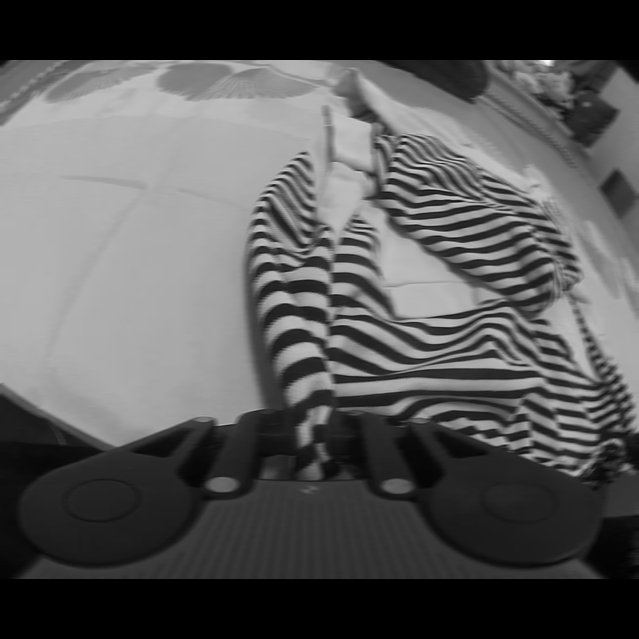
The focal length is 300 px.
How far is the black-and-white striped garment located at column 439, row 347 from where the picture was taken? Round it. 20 cm, roughly.
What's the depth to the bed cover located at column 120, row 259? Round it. Approximately 19 cm.
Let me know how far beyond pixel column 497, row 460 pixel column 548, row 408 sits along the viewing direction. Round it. Pixel column 548, row 408 sits 14 cm further back.
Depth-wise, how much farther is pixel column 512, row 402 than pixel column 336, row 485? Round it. Roughly 12 cm.
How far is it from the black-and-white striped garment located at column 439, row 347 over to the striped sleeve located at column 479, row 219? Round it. About 14 cm apart.
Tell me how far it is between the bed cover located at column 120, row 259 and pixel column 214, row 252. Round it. About 8 cm.
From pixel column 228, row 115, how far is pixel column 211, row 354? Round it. Around 30 cm.
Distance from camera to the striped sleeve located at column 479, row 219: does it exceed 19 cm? yes
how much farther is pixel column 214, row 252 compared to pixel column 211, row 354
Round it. Around 3 cm deeper.
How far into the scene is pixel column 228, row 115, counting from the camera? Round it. Approximately 29 cm.
